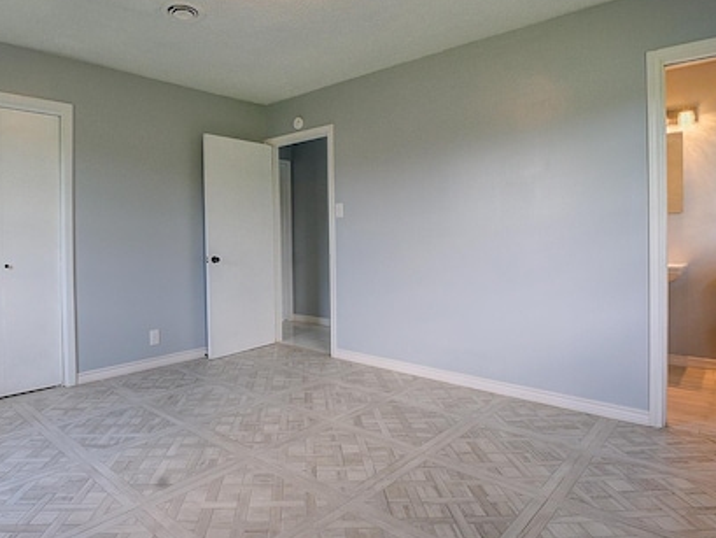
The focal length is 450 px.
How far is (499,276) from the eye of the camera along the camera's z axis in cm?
332

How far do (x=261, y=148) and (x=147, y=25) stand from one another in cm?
186

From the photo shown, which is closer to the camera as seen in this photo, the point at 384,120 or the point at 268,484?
the point at 268,484

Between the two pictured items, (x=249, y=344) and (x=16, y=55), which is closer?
(x=16, y=55)

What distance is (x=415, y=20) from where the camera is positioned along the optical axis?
2.86 meters

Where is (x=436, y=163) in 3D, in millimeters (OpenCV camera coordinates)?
(601, -838, 3543)

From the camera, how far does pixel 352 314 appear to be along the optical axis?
4.19 metres

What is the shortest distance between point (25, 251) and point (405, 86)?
3.19 m

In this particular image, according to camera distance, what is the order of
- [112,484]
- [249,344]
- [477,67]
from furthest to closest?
[249,344] → [477,67] → [112,484]

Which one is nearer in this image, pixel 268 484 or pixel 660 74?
pixel 268 484

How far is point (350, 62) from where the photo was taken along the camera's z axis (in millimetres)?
3579

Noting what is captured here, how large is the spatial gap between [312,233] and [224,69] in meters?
2.91

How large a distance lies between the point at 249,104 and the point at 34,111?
2041mm

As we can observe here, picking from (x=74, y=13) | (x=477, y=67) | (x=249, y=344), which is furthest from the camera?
(x=249, y=344)

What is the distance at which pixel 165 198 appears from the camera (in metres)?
3.92

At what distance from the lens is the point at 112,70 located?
3495mm

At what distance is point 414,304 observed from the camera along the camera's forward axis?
3.78 m

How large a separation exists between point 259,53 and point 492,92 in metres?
1.75

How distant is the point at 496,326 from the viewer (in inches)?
132

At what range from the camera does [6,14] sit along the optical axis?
252 centimetres

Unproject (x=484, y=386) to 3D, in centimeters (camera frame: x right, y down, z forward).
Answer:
(90, 83, 346)

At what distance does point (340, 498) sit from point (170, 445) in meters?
1.05

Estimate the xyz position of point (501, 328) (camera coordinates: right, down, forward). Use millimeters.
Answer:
(998, 402, 3338)
